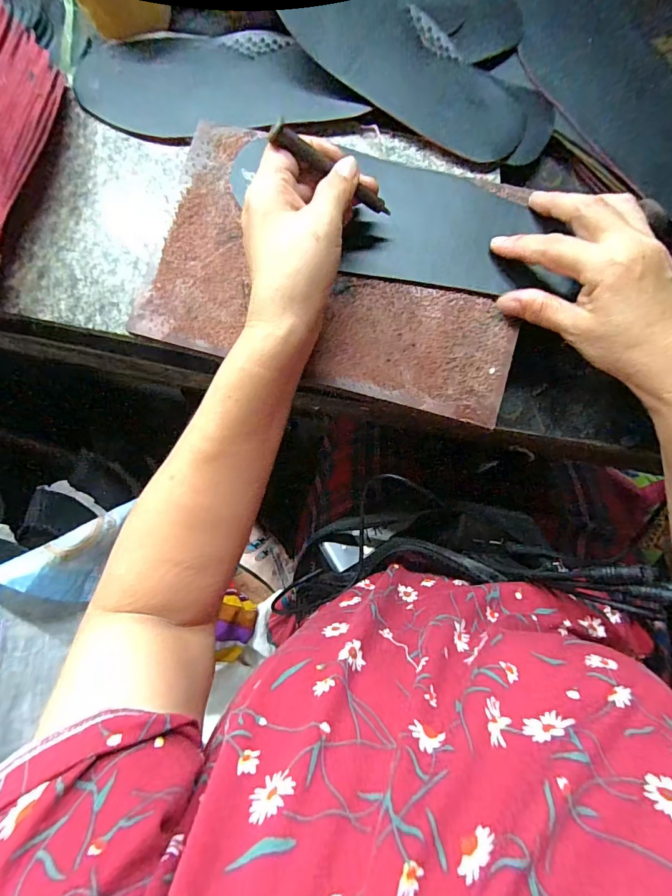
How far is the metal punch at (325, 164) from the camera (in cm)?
27.3
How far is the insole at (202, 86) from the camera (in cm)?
35.0
